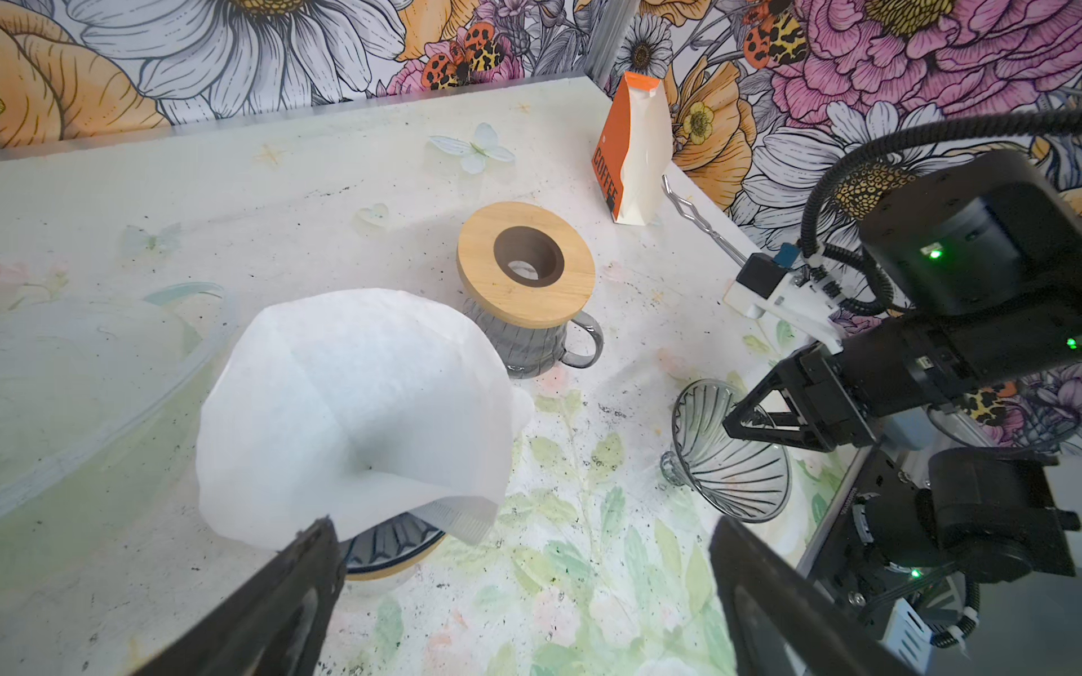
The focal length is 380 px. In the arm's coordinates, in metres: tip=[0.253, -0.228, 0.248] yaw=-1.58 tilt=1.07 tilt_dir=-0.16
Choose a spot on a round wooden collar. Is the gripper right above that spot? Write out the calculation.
Round wooden collar: pixel (513, 231)
Going straight down, the gripper lands at: (441, 580)
Offset right in the picture ≈ 0.024 m
Offset up in the picture ≈ 0.238 m
Picture right, in the arm's axes = (cos(yaw), sin(yaw)) = (cos(-1.58), sin(-1.58)) = (-0.009, -1.000)
Picture up, in the arm's axes = (-sin(yaw), cos(yaw)) = (1.000, -0.009)
Move = offset right · picture right + offset up · picture up = 0.024 · (-0.009, -1.000) + 0.238 · (1.000, -0.009) = (0.238, -0.026) m
Goal = tip + move = (0.253, -0.228) + (0.238, -0.026) = (0.491, -0.254) m
Distance to move = √(0.238² + (-0.026)²) = 0.239 m
Lined up (within 0.02 m)? 0.239 ≥ 0.02, so no
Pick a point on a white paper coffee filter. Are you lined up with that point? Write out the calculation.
White paper coffee filter: pixel (362, 423)
Going straight down, the gripper lands at: (441, 580)
Offset right in the picture ≈ -0.059 m
Offset up in the picture ≈ 0.060 m
Picture right, in the arm's axes = (cos(yaw), sin(yaw)) = (cos(-1.58), sin(-1.58)) = (-0.009, -1.000)
Picture up, in the arm's axes = (-sin(yaw), cos(yaw)) = (1.000, -0.009)
Move = offset right · picture right + offset up · picture up = -0.059 · (-0.009, -1.000) + 0.060 · (1.000, -0.009) = (0.061, 0.058) m
Goal = tip + move = (0.253, -0.228) + (0.061, 0.058) = (0.314, -0.170) m
Distance to move = √(0.061² + 0.058²) = 0.084 m
Lined up (within 0.02 m)? 0.084 ≥ 0.02, so no
